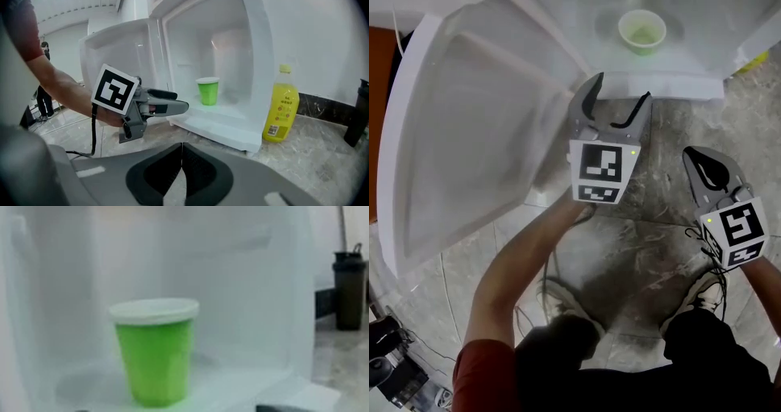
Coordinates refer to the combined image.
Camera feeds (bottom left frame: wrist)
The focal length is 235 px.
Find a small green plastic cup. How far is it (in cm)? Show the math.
Position in the image: (157, 354)
Endpoints: (121, 353), (191, 353)
Apparent span = 191 - 121 = 70 px
Real span ≈ 5.1 cm
Distance from the camera = focal length · real span / apparent span = 235 · 5.1 / 70 = 17.1 cm
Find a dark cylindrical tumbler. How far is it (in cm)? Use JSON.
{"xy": [352, 287], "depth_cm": 49.4}
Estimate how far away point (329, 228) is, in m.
0.65
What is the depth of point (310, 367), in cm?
21.7
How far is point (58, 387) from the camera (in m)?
0.20
